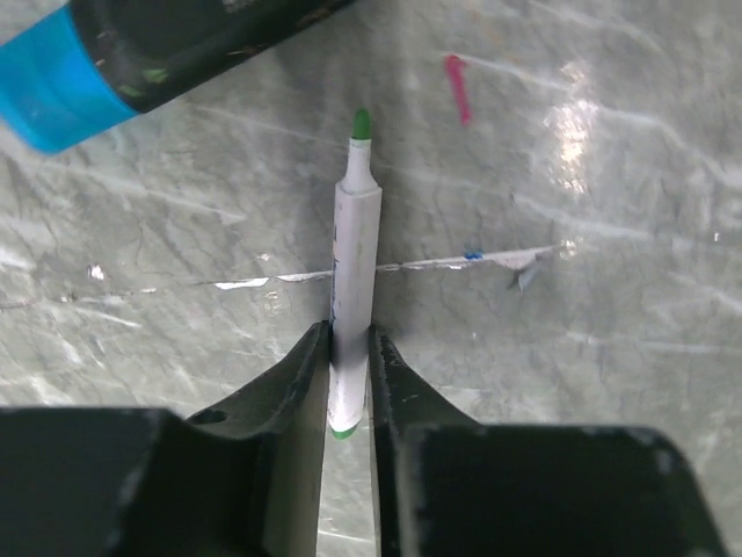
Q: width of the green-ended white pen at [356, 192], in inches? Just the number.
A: 0.5
